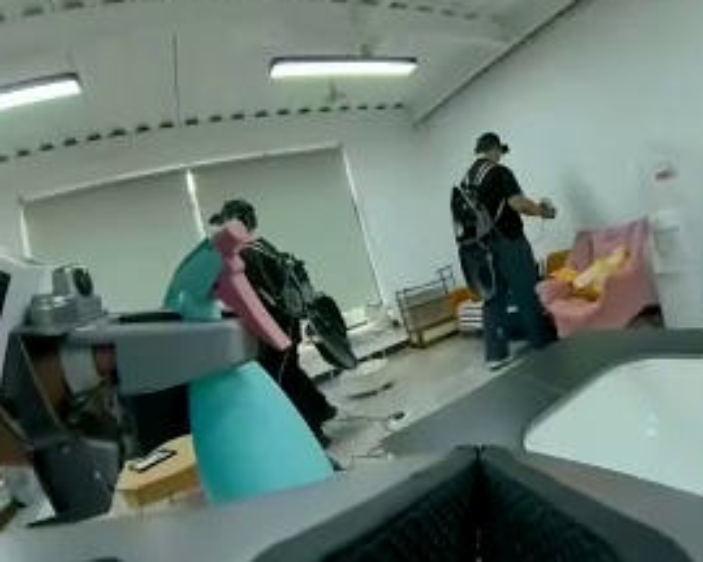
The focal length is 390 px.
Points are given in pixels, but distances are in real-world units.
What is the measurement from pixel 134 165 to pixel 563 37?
4.268 m

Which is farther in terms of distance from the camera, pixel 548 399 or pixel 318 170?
pixel 318 170

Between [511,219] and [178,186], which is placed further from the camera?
[178,186]

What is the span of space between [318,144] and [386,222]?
1210mm

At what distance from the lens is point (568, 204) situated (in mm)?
3019

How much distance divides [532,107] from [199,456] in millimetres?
3730

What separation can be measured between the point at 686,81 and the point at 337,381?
3.906 meters

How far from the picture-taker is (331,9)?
249.5 cm

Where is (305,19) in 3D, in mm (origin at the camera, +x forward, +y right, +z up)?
(2450, -402, 1761)

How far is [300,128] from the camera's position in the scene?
4429mm

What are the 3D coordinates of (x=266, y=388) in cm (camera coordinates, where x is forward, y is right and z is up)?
(25.5, -5.5, -6.8)

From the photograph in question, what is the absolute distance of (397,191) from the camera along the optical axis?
4.744m

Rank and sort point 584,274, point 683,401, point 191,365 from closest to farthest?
point 191,365 → point 683,401 → point 584,274

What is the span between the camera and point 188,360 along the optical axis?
0.711 ft

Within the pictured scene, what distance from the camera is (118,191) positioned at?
13.170 ft

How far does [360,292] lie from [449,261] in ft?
3.968

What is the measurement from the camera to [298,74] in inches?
107.14

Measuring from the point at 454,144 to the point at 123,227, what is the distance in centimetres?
365.7

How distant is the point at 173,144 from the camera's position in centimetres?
405.8

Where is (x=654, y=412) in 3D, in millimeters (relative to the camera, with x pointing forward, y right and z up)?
(433, 412, -200)

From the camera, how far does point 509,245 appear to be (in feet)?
8.246

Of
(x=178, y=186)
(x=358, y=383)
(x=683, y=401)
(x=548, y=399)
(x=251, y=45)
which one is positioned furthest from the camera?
(x=178, y=186)

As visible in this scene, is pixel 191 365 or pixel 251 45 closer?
pixel 191 365
